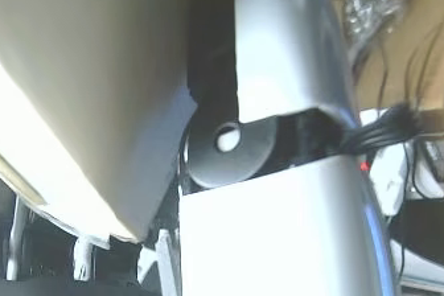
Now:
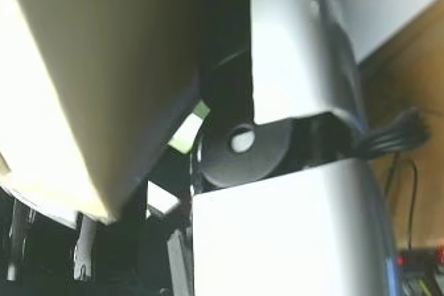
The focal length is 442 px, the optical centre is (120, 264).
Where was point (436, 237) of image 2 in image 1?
out of view
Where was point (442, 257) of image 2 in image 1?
out of view
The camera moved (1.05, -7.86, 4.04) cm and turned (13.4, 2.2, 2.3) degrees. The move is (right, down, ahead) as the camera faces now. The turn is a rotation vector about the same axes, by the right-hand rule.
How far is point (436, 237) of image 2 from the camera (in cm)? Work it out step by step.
Match in image 1: out of view, so can't triangulate
Depth ≈ 69.6 cm
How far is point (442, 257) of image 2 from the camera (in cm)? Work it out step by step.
Match in image 1: out of view, so can't triangulate
Depth ≈ 68.3 cm
